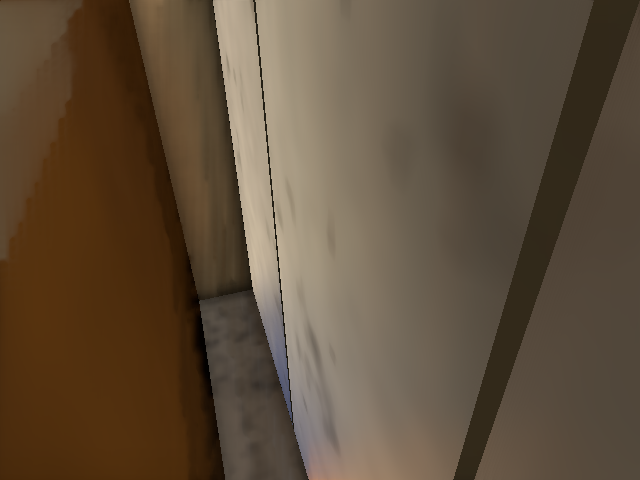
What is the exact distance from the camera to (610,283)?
79mm

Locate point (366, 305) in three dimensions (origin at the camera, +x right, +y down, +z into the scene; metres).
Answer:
(0.021, 0.030, 0.213)

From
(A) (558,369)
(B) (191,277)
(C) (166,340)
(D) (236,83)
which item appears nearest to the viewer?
(A) (558,369)

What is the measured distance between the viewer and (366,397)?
244mm

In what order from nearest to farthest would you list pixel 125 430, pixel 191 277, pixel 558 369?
pixel 558 369, pixel 125 430, pixel 191 277

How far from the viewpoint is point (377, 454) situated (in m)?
0.245

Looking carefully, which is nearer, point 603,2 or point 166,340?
point 603,2

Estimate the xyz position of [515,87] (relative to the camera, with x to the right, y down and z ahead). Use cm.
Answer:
(3.9, -3.0, 9.2)

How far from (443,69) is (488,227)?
1.62 inches

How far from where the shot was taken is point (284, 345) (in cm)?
55.4

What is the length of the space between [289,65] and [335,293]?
0.134m

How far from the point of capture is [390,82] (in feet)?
0.477

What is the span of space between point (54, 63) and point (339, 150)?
112mm

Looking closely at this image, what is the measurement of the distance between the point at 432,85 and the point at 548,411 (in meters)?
0.084

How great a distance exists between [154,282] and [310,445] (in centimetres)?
30.6

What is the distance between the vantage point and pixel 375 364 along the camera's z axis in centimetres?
21.7

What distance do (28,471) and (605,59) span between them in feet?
0.375

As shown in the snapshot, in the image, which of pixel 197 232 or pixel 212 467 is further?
pixel 197 232

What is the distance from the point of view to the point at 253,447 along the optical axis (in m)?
0.619

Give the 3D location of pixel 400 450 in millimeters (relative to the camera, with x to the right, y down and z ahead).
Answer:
(36, 94, 206)

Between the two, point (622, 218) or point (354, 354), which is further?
point (354, 354)

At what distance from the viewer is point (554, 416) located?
0.328 feet

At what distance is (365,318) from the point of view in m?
0.219
